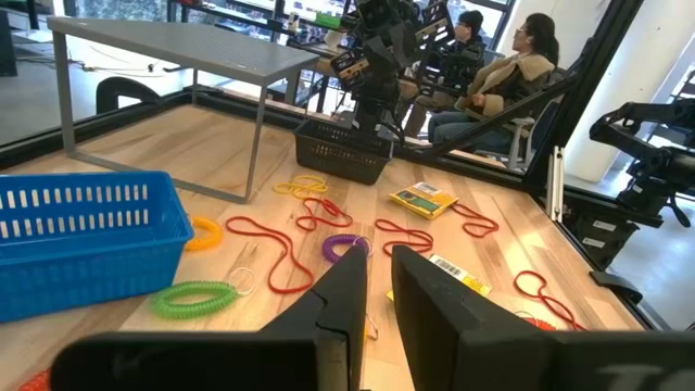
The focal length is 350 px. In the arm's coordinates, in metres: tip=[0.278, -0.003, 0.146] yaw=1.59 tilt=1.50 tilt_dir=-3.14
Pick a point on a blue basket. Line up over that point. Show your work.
Blue basket: pixel (98, 231)
Spot straight below the gripper: below the image
Offset right in the image ≈ -0.209 m
Offset up in the image ≈ 0.180 m
Image right, in the arm's axes = (cos(yaw), sin(yaw)) = (cos(1.59), sin(1.59)) = (-0.019, 1.000)
Image up, in the arm's axes = (-sin(yaw), cos(yaw)) = (-1.000, -0.019)
Move = offset right × image right + offset up × image up = -0.209 × (-0.019, 1.000) + 0.180 × (-1.000, -0.019) = (-0.176, -0.212) m
New position = tip + move = (0.278, -0.003) + (-0.176, -0.212) = (0.102, -0.215) m
Length of the move = √((-0.176)² + (-0.212)²) = 0.276 m
Lined up before the move (within 0.02 m)? 0.276 ≥ 0.02, so no
